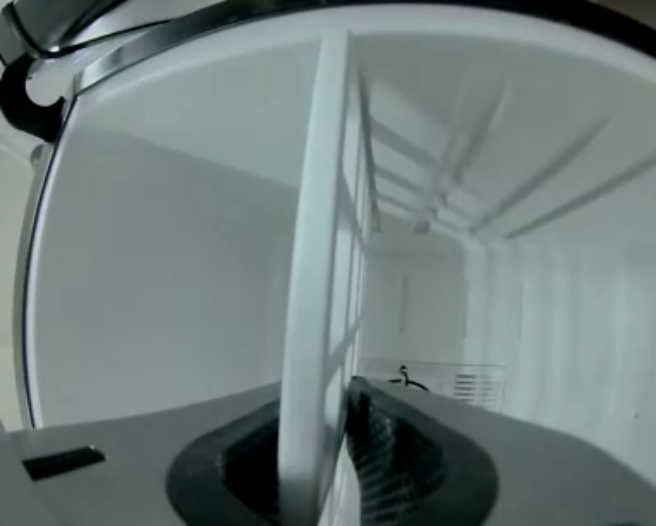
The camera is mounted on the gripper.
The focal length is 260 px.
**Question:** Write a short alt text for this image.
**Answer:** Wrist-camera view of a gripper grasping a white rack-like panel inside a pale, empty-looking appliance.

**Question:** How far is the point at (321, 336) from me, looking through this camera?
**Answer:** Depth: 57 mm.

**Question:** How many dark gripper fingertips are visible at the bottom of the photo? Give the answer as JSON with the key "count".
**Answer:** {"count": 2}

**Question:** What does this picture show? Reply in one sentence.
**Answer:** A gripper with dark, textured fingertips holds a white slatted or rack-like panel inside a white, ribbed-walled compartment that looks like the inside of a fridge.

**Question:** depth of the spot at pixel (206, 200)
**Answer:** I'd say 151 mm.

